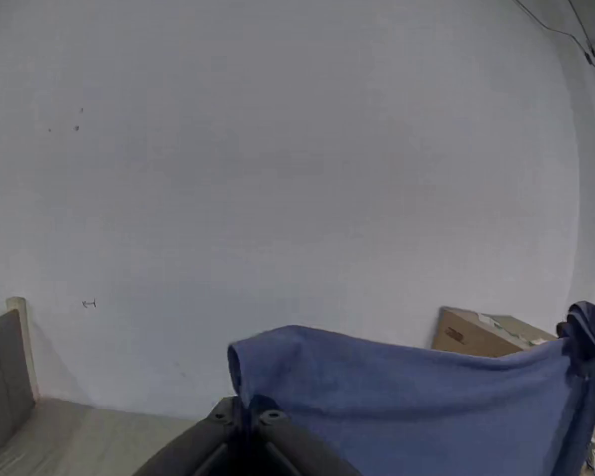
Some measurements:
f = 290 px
The real-world distance between the spot at (30, 404) and the spot at (172, 177) is approximately 92.3 centimetres.
In this image, the depth of the spot at (18, 210) is roughly 60.5 centimetres.
The straight-line distance between the spot at (267, 325) and the spot at (471, 299) is 86.9 centimetres.
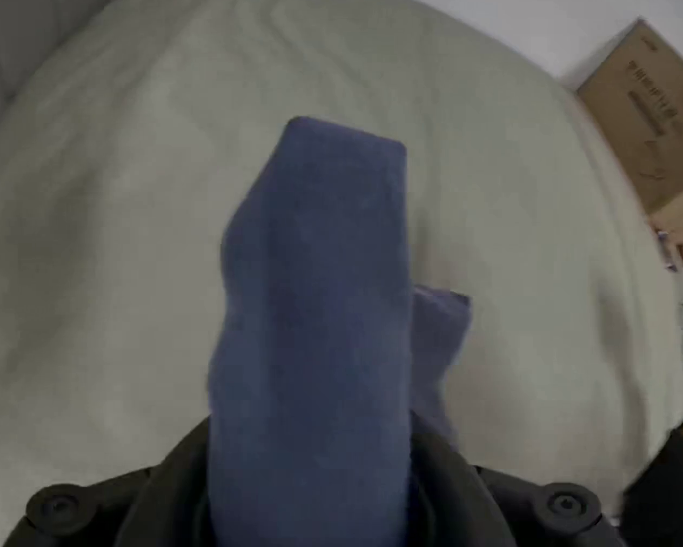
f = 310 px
The real-world distance between the spot at (52, 384) and the spot at (256, 66) is approximately 38.7 centimetres.
In this image, the depth of the spot at (167, 18) is roughly 31.0 centimetres.
The straight-line distance between the spot at (134, 387) and the spot at (105, 468) is 6.5 centimetres.
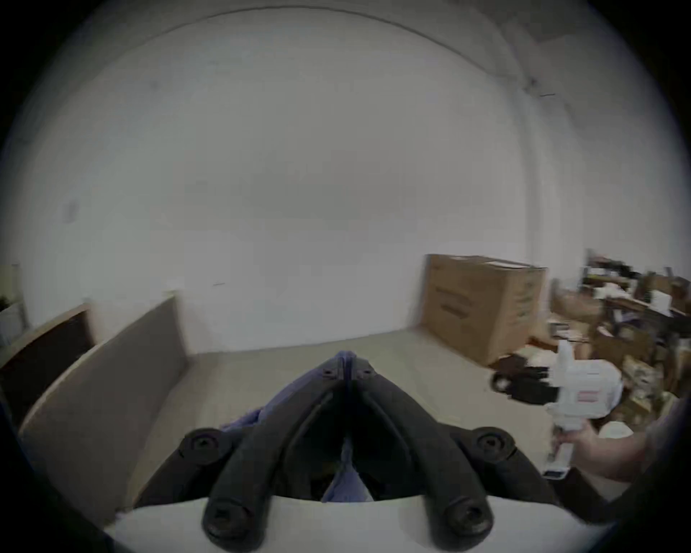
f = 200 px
The real-world distance between the spot at (225, 126) and the spot at (369, 230) is approximately 102.5 centimetres.
In this image, the depth of the spot at (425, 111) is roughly 105.7 centimetres.
The straight-line distance between the spot at (425, 111) and the spot at (477, 235) is 101.3 centimetres.
